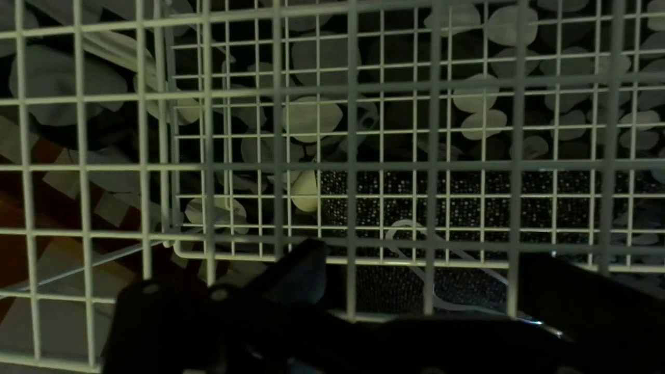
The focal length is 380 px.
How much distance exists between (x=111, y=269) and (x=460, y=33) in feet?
2.374

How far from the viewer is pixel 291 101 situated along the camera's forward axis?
51.9 centimetres

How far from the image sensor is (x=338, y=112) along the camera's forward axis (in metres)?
0.520

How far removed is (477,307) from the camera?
2.225ft

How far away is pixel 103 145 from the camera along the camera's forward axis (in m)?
0.519

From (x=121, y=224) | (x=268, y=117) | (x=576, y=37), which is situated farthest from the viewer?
(x=121, y=224)

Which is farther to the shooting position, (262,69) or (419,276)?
(419,276)

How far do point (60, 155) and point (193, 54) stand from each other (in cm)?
32.2

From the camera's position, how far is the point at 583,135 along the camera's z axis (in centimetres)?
49.5

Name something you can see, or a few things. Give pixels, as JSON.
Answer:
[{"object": "thin hanger", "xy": [452, 306]}]

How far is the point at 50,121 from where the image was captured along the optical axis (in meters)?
0.478

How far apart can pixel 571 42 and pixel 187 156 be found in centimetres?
52.0

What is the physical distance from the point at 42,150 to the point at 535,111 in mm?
739

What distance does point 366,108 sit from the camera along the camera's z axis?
51.0 cm

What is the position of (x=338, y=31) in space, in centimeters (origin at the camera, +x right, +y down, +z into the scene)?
(0.5, -18.0, 43.8)

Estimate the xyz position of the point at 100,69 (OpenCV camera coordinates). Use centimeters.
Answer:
(-29.2, -14.9, 47.7)

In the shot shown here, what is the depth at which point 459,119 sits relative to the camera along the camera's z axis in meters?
0.504

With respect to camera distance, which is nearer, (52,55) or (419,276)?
(52,55)
